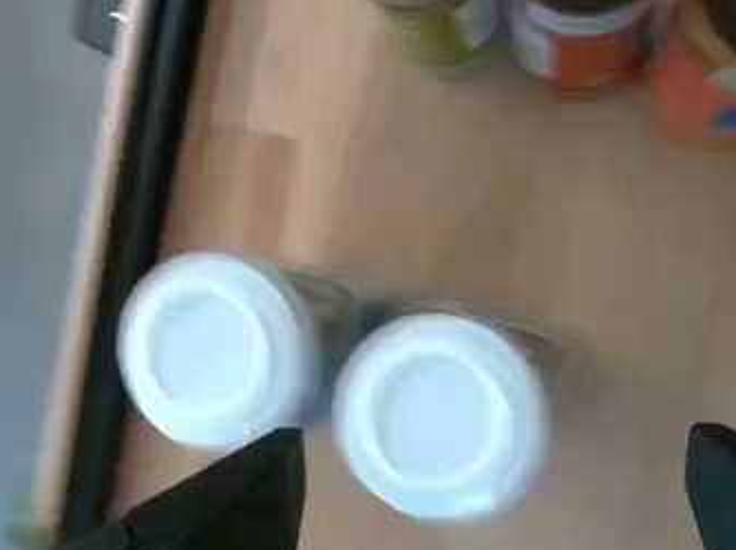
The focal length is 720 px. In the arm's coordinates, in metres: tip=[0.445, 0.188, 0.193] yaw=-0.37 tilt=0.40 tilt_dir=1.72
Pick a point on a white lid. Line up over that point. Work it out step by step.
White lid: at (443, 398)
Going straight down, the gripper lands at: (515, 420)
Error right in the picture ≈ -0.015 m
Error up in the picture ≈ 0.005 m
Picture right, in the arm's axes = (cos(yaw), sin(yaw)) = (cos(-0.37), sin(-0.37)) = (0.932, -0.362)
Picture up, in the arm's axes = (-sin(yaw), cos(yaw)) = (0.362, 0.932)
Move = error right × picture right + error up × picture up = -0.015 × (0.932, -0.362) + 0.005 × (0.362, 0.932) = (-0.012, 0.010) m
Goal = tip + move = (0.445, 0.188) + (-0.012, 0.010) = (0.433, 0.198) m
Length of the move = √((-0.012)² + 0.010²) = 0.016 m
Already lined up (within 0.02 m)? 0.016 < 0.02, so yes
